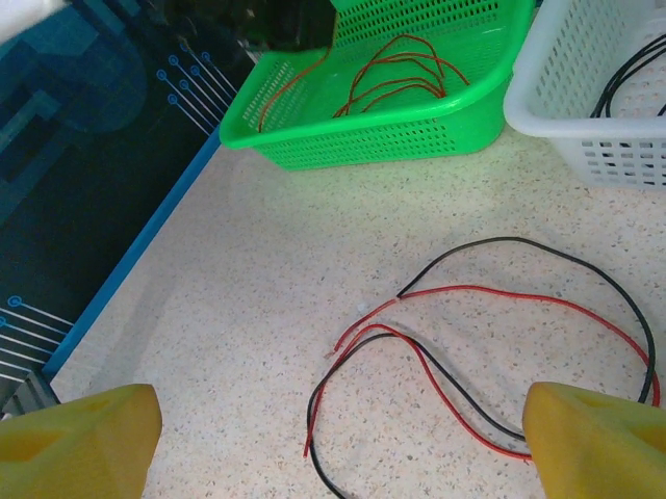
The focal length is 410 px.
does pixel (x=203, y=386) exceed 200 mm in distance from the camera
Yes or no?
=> Yes
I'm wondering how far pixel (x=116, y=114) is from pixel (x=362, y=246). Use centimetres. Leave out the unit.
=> 53
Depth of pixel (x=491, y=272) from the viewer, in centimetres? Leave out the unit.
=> 33
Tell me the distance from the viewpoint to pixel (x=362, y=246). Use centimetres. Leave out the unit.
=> 42
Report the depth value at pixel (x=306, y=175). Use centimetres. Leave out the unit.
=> 55
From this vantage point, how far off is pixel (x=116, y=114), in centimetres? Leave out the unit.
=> 68
